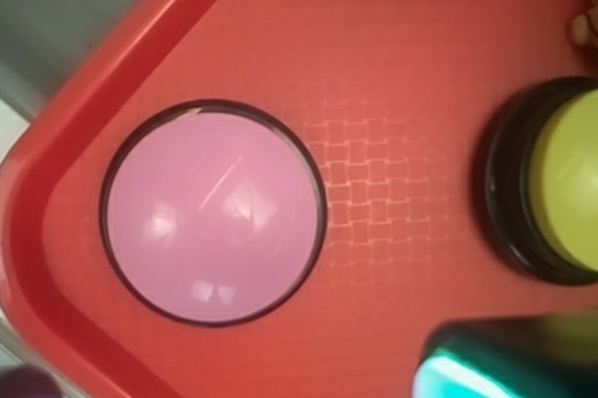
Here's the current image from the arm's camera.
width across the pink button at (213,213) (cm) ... 7
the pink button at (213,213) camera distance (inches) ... 6
